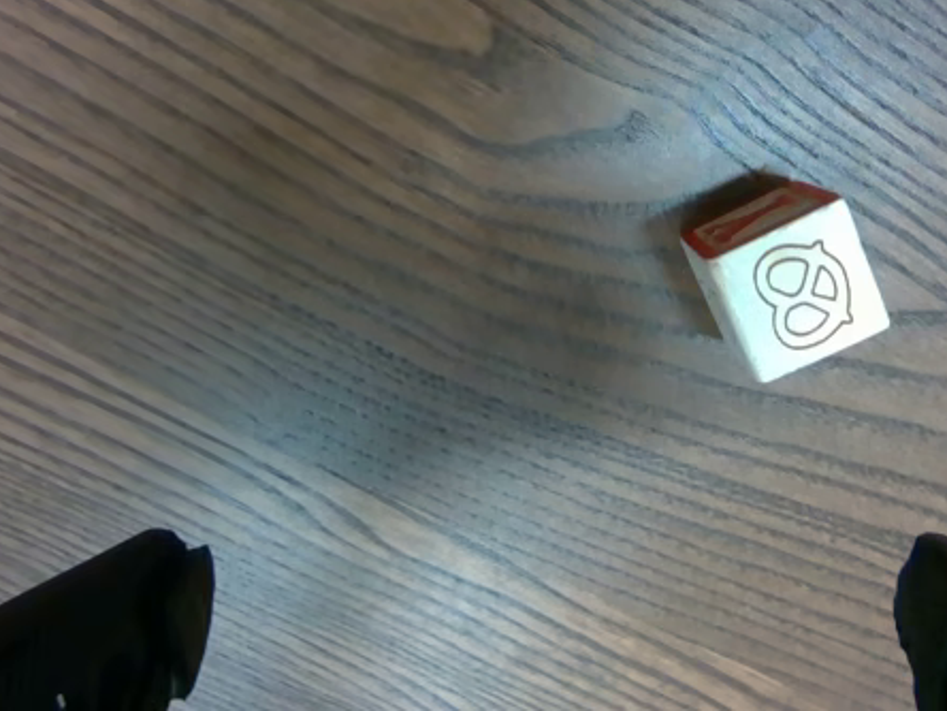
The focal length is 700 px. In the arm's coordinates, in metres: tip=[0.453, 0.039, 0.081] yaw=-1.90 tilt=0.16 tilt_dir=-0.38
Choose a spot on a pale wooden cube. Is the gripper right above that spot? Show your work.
Pale wooden cube: pixel (775, 255)
Where the gripper would land: (523, 360)
Error right in the picture ≈ 0.050 m
Error up in the picture ≈ 0.034 m
Picture right, in the arm's axes = (cos(yaw), sin(yaw)) = (cos(-1.90), sin(-1.90)) = (-0.323, -0.946)
Picture up, in the arm's axes = (-sin(yaw), cos(yaw)) = (0.946, -0.323)
Move = error right · picture right + error up · picture up = 0.050 · (-0.323, -0.946) + 0.034 · (0.946, -0.323) = (0.016, -0.058) m
Target = tip + move = (0.453, 0.039) + (0.016, -0.058) = (0.469, -0.019) m
Distance to move = √(0.016² + (-0.058)²) = 0.060 m
Lined up (within 0.02 m)? 0.060 ≥ 0.02, so no
